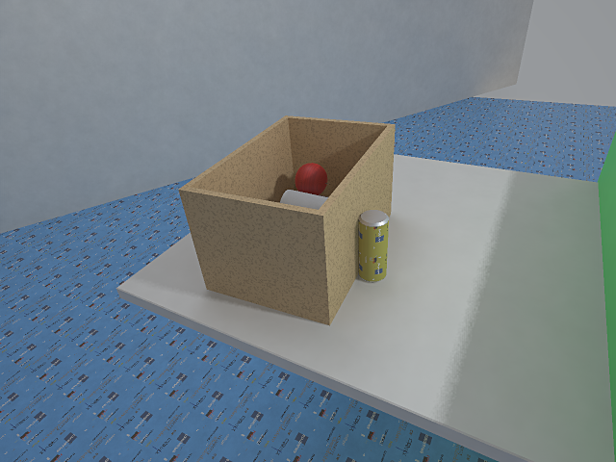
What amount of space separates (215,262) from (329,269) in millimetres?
224

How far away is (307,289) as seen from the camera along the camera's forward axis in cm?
65.9

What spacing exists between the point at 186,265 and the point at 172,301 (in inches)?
4.35

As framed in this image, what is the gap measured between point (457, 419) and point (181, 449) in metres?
1.274

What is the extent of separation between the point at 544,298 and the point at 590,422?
22.8 centimetres

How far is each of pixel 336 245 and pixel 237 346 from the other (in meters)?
0.247

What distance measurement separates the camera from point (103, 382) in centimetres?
174.3

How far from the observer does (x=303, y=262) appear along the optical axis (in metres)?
0.629

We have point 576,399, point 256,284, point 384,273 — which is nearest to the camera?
point 576,399

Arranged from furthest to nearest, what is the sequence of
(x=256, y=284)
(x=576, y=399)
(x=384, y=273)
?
(x=384, y=273), (x=256, y=284), (x=576, y=399)

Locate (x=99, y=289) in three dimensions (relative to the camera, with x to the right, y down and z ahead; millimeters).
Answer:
(-1173, 328, 2270)

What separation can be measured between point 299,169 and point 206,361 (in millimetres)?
1245

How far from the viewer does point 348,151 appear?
2.978 ft

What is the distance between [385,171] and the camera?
84.0cm

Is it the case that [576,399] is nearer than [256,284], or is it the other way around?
[576,399]

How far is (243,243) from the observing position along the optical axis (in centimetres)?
66.5

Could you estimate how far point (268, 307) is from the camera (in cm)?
73.2

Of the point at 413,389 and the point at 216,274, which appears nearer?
the point at 413,389

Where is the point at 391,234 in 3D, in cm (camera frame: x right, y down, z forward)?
(18.5, 0.7, 89.4)

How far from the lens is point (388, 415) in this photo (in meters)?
1.525

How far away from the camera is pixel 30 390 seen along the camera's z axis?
173.8 cm

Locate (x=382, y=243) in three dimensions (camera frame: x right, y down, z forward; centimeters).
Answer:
(13.2, 2.1, 71.6)

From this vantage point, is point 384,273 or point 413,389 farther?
point 384,273
